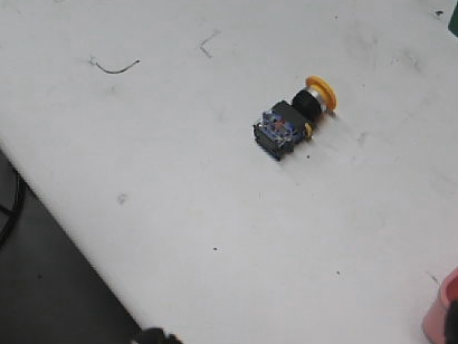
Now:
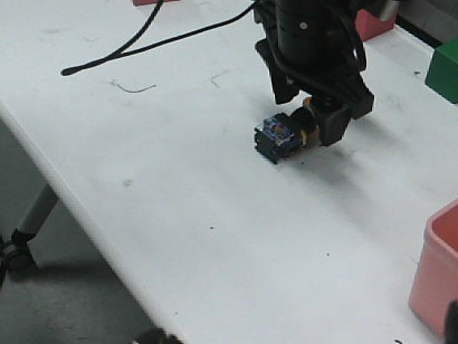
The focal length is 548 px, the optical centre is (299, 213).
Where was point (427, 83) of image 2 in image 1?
[451, 28]
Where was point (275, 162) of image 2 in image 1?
[278, 158]
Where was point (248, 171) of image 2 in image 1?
[249, 171]
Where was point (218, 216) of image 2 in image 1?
[220, 232]
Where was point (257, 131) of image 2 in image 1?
[256, 127]
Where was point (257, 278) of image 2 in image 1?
[265, 306]
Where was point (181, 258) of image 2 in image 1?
[186, 288]
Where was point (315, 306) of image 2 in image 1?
[326, 335]
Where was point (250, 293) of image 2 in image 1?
[259, 324]
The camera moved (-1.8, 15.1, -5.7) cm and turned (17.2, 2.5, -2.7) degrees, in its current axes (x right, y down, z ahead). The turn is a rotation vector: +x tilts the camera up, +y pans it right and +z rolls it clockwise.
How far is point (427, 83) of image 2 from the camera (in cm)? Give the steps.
Same point in image 1: (451, 28)
Lens distortion: small
Corrected for the turn = (451, 28) rotated by (-17.2, -2.5, 2.7) degrees = (423, 206)
Parallax in y = 206 - 83 = 123 px
Pixels from centre = 206 - 213 = -7 px
Depth = (focal length * move down - pixels from centre * move ahead) / parallax = (548 * 15.1 - (-7) * (-5.7)) / 123 = (8274.8 - 39.9) / 123 = 8234.9 / 123 = 67.0 cm
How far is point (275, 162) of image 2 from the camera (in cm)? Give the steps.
Same point in image 1: (278, 158)
Lens distortion: small
Corrected for the turn = (278, 158) rotated by (-17.2, -2.5, 2.7) degrees = (252, 323)
Parallax in y = 323 - 162 = 161 px
Pixels from centre = 323 - 213 = 110 px
Depth = (focal length * move down - pixels from centre * move ahead) / parallax = (548 * 15.1 - 110 * (-5.7)) / 161 = (8274.8 - (-627)) / 161 = 8901.8 / 161 = 55.3 cm
